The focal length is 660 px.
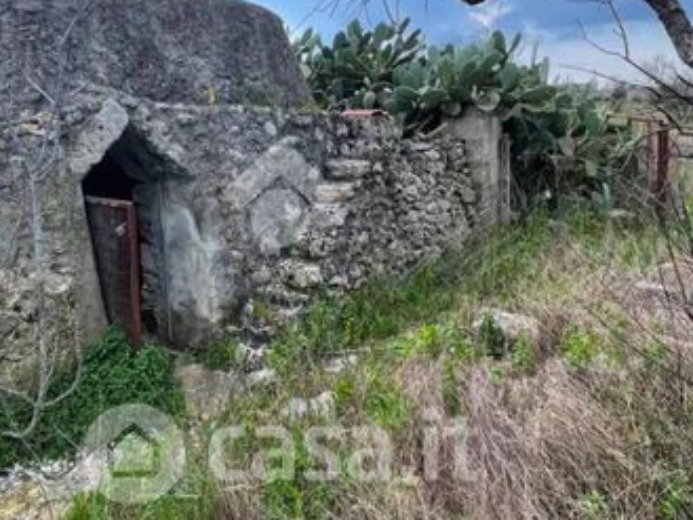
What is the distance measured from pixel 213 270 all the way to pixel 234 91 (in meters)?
1.50

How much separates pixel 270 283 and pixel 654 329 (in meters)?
2.57

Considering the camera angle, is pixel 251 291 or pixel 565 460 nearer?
pixel 565 460

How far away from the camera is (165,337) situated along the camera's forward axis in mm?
4828

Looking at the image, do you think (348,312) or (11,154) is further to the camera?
(348,312)

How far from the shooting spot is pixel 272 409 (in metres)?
3.50

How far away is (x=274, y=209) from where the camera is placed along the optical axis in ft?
16.2

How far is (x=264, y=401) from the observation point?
3.69 metres

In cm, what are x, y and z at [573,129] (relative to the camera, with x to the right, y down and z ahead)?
(239, -142, 722)

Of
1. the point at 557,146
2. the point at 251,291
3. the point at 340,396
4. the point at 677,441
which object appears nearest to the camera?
the point at 677,441

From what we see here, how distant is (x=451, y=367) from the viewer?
145 inches

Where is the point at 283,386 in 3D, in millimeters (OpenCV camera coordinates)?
(-375, 707, 3846)

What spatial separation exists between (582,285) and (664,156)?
3.63 metres

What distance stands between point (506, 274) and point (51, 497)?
3.64 m

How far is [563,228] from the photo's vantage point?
620cm

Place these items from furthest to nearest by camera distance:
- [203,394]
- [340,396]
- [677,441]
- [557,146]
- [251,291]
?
[557,146] > [251,291] > [203,394] > [340,396] > [677,441]

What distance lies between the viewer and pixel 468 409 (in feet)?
10.4

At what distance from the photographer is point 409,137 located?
6.24 metres

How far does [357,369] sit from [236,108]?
2.13m

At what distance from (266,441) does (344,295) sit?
2.20 m

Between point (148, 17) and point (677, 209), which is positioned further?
point (148, 17)

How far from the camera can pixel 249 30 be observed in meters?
5.38

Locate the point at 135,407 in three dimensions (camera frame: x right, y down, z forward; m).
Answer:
(-1.26, 0.86, 3.92)
